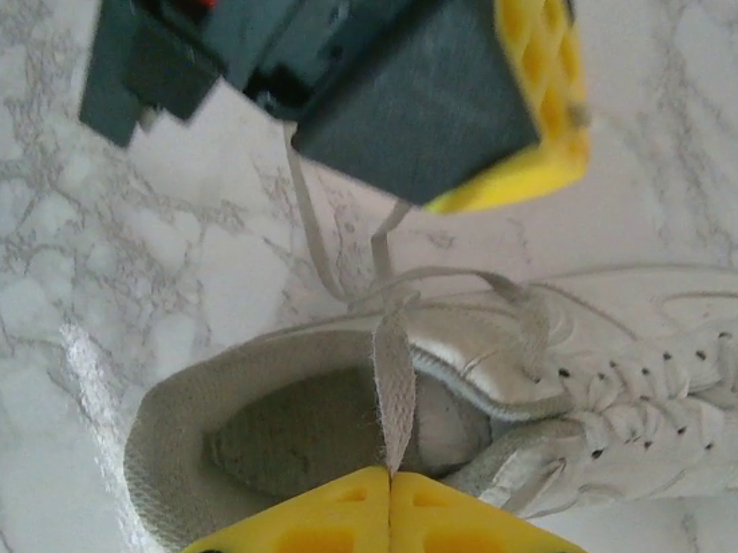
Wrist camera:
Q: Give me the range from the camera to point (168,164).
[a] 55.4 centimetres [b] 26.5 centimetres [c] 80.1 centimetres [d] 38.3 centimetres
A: [b] 26.5 centimetres
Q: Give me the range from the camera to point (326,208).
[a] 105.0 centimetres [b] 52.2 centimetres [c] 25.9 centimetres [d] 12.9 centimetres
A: [c] 25.9 centimetres
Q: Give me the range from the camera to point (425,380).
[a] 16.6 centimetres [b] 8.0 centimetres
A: [a] 16.6 centimetres
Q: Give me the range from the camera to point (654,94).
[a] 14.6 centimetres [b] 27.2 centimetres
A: [b] 27.2 centimetres
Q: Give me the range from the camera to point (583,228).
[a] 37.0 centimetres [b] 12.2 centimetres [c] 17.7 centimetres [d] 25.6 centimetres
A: [d] 25.6 centimetres
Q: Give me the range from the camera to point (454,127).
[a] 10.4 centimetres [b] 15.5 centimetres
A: [a] 10.4 centimetres
